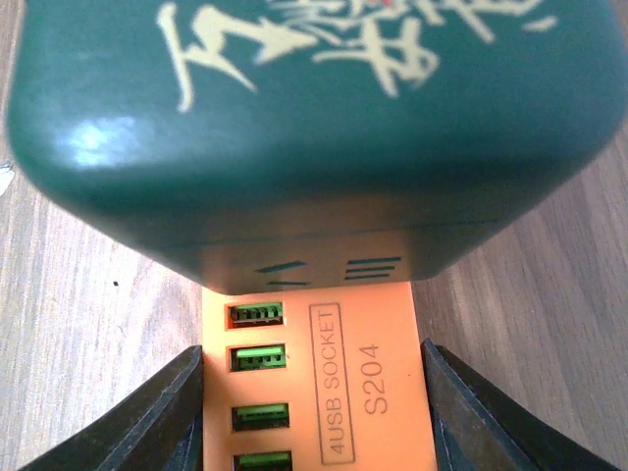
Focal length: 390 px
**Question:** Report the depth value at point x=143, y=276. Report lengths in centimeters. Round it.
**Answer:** Approx. 12 centimeters

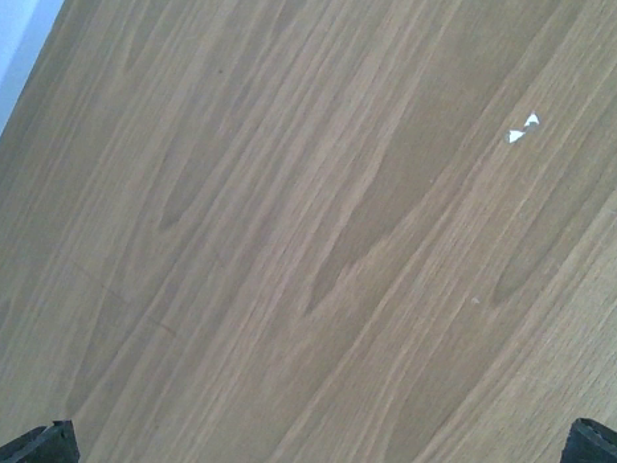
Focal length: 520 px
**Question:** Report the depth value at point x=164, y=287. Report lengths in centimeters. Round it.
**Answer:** Approx. 28 centimeters

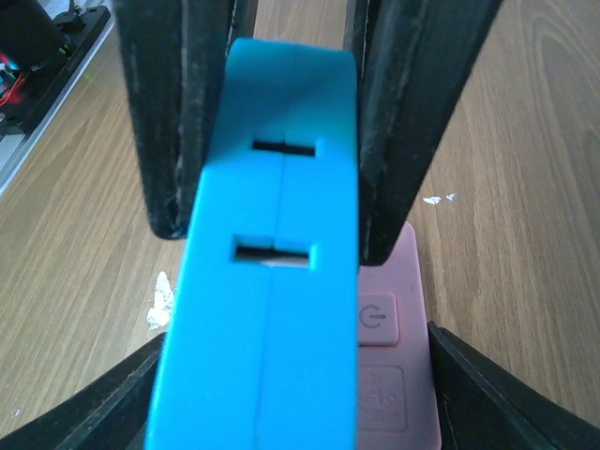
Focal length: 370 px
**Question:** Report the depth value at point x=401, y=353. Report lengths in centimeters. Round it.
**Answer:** Approx. 8 centimeters

